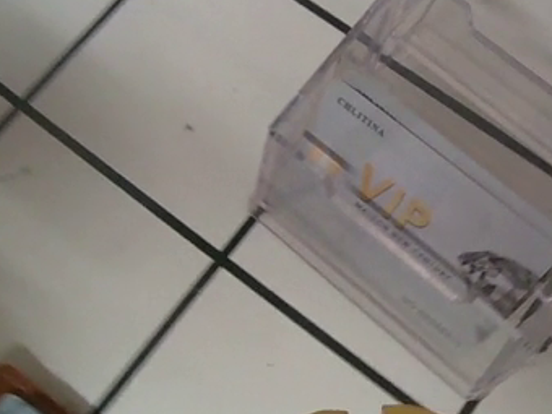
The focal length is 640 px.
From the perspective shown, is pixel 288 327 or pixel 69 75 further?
pixel 69 75

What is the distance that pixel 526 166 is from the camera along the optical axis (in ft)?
0.752

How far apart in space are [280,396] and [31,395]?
8.3 centimetres

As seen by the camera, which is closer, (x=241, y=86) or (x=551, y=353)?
(x=551, y=353)

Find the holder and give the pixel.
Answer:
(409, 224)

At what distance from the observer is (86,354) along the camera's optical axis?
23.0cm

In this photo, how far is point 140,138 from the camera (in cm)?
24.9

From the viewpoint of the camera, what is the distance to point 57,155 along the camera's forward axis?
0.821 feet

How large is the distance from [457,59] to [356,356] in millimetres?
119

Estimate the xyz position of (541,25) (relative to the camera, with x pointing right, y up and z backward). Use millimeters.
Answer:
(105, 72, -243)

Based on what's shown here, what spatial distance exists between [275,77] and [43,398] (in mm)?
140

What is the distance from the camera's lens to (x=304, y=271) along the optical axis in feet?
0.749

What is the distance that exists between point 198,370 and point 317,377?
41 millimetres

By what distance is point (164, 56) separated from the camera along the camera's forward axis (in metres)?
0.257

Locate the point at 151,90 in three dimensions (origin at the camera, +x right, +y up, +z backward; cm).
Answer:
(-4.7, 4.5, -25.3)

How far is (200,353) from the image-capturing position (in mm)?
225

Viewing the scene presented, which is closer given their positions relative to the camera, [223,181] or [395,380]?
[395,380]

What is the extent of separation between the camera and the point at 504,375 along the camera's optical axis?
0.211 meters
